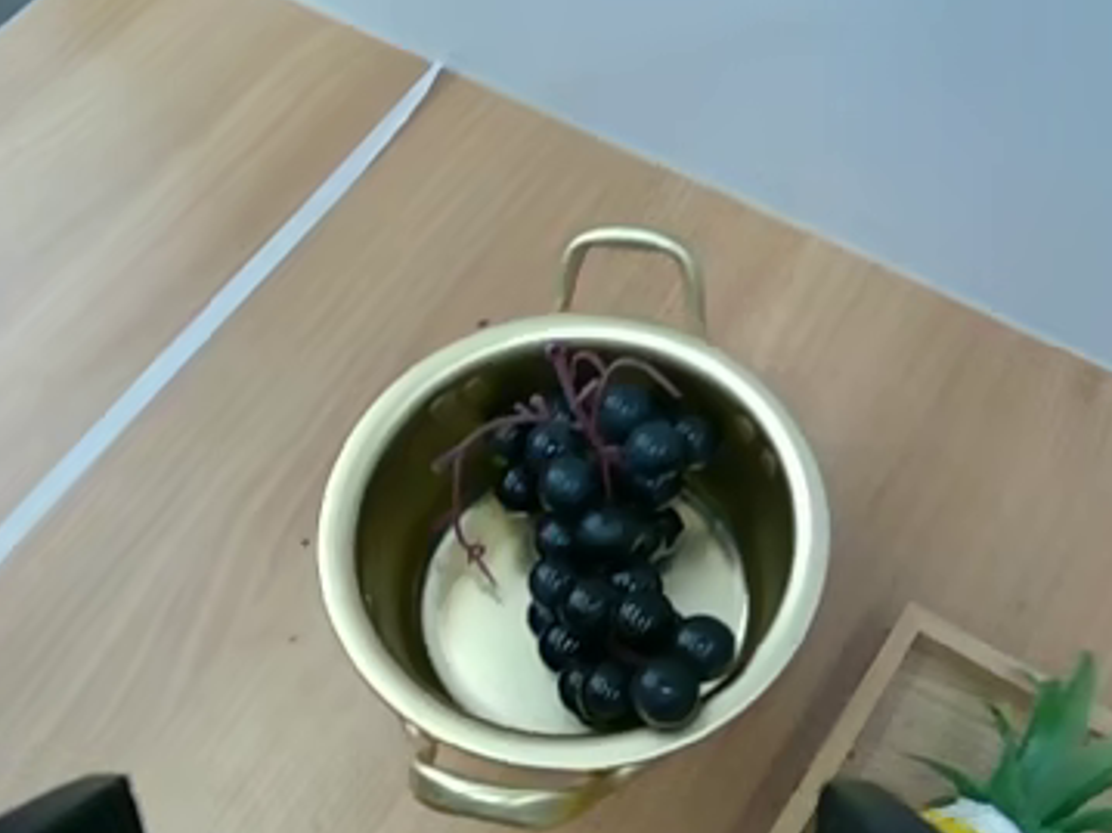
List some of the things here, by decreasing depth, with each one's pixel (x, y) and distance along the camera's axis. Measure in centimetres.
- black grape bunch: [599, 469]; 42.2 cm
- gold metal pot: [382, 512]; 42.1 cm

